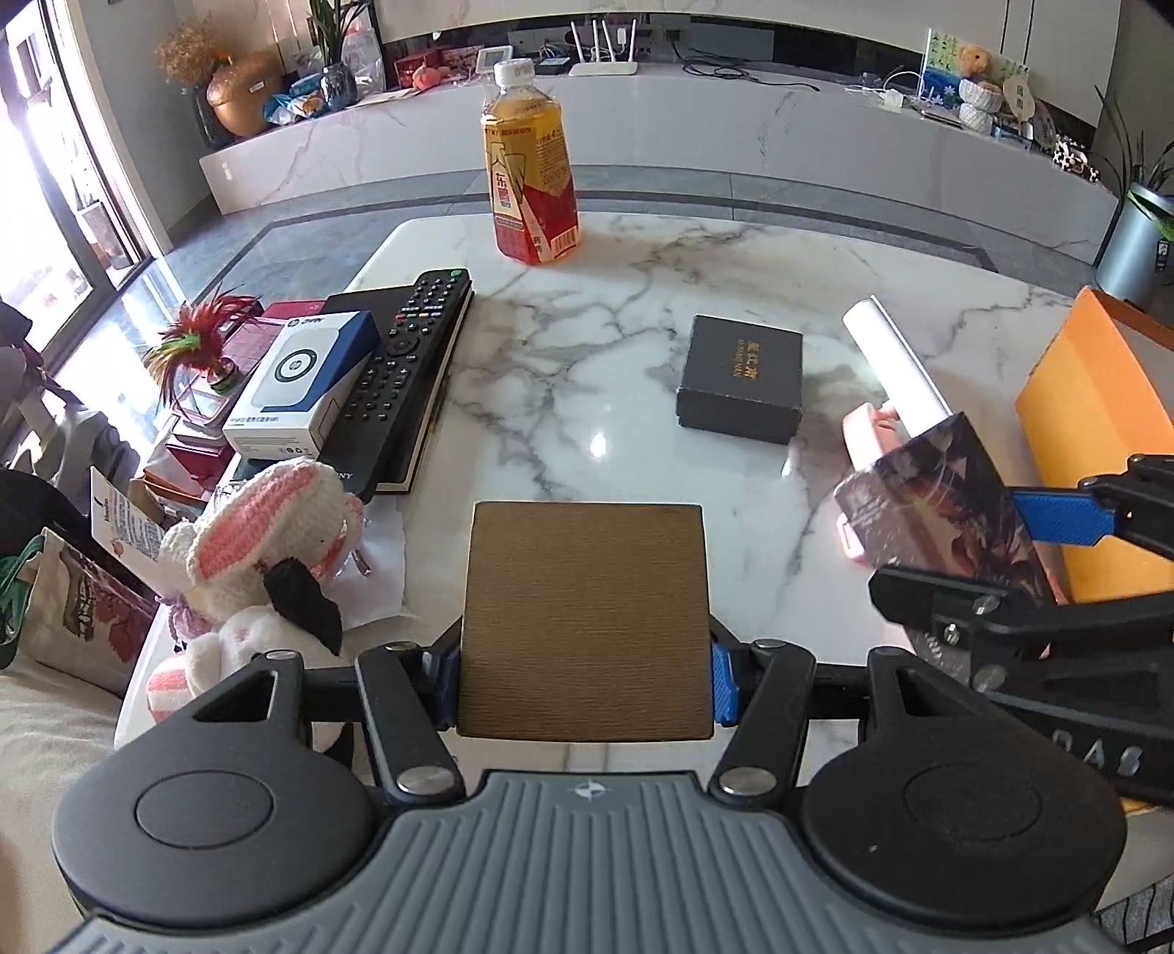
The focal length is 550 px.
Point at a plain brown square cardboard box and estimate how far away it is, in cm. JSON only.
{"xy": [585, 637], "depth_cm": 11.7}
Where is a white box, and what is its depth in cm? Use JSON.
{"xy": [287, 409], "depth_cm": 30.4}
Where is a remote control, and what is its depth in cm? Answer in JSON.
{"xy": [365, 435], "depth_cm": 31.1}
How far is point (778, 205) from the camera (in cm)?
129.6
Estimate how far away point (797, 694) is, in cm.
8.3
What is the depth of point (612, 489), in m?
0.310
